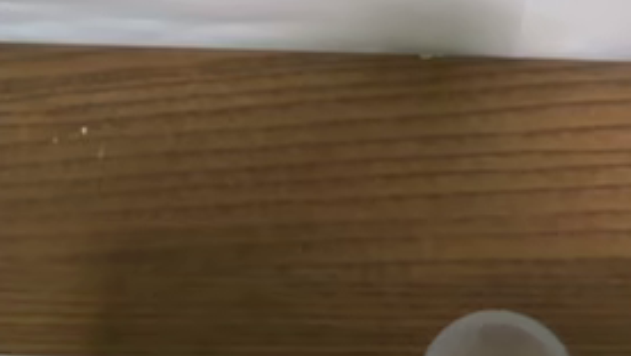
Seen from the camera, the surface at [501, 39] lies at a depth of 26.2 centimetres.
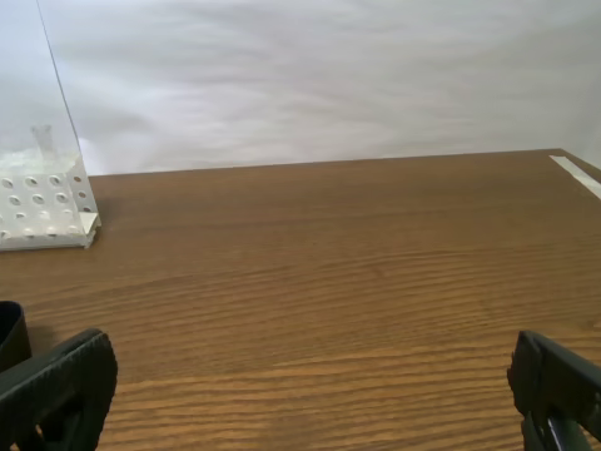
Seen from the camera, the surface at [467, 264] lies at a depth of 41.6 centimetres.
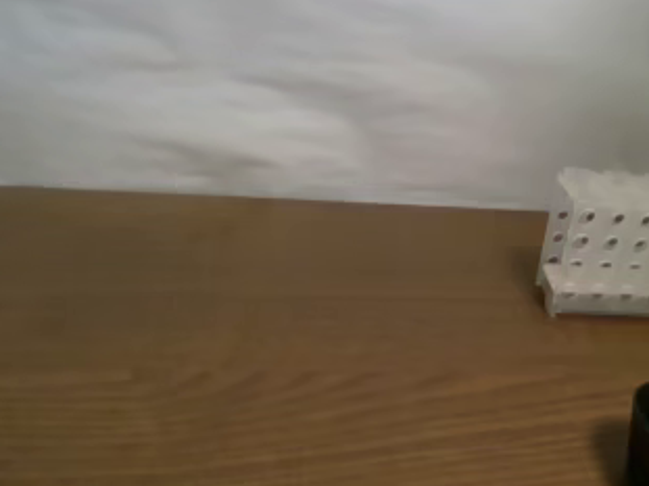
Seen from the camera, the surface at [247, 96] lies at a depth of 60.8 centimetres.
